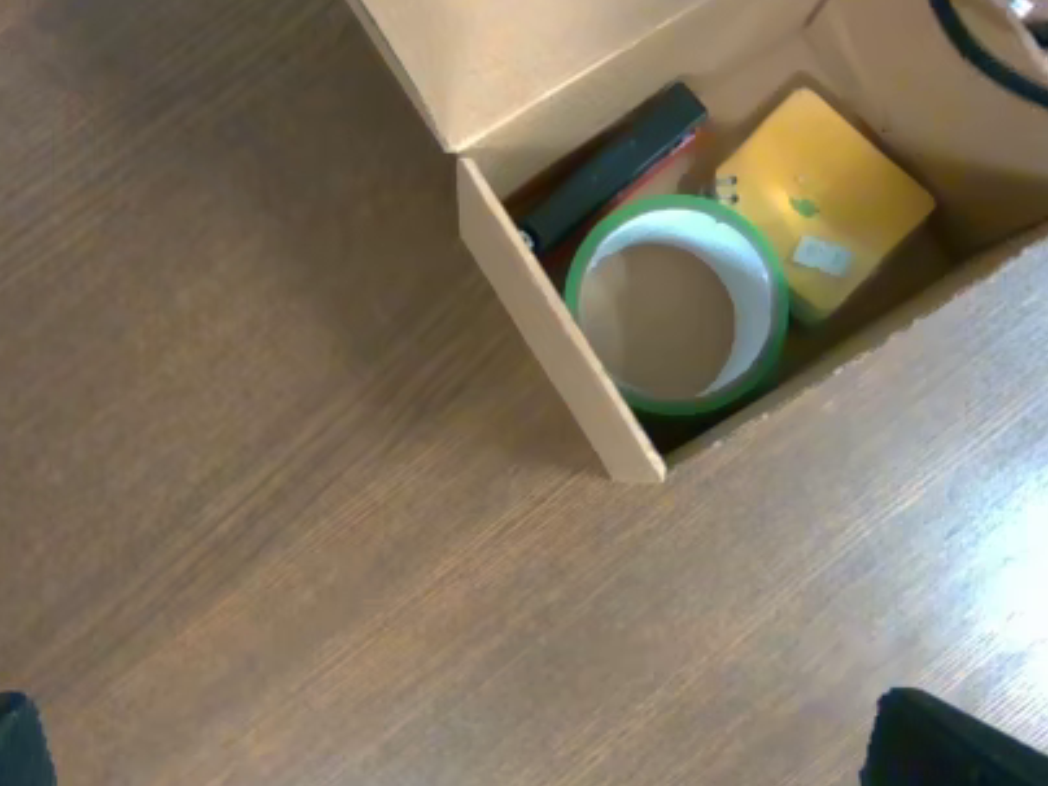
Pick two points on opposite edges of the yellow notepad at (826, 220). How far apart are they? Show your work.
Real size ≈ 7.9 cm
Edges: (745, 143), (875, 267)
Size in the image = √((875 − 745)² + (267 − 143)²) = 180 px
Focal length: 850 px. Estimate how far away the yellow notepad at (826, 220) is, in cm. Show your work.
Depth = focal length × real size ÷ size in the image = 850 × 7.9 ÷ 180 = 37.3 cm
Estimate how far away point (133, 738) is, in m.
0.38
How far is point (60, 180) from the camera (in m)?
0.40
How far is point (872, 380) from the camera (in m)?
0.39
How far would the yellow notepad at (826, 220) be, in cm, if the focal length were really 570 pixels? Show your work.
Depth = focal length × real size ÷ size in the image = 570 × 7.9 ÷ 180 = 25.0 cm
